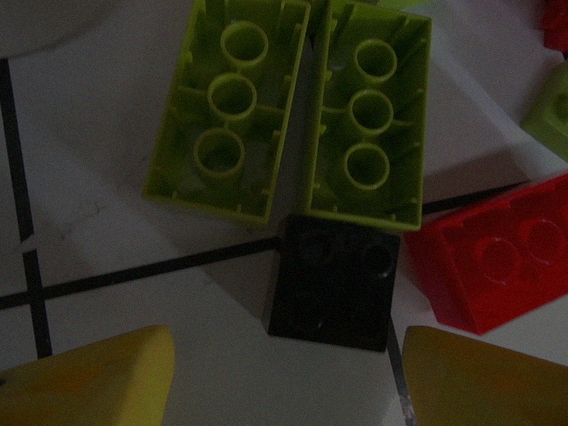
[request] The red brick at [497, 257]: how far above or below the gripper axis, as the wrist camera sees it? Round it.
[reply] up: 2 cm
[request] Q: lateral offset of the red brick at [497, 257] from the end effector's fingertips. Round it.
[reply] right: 6 cm
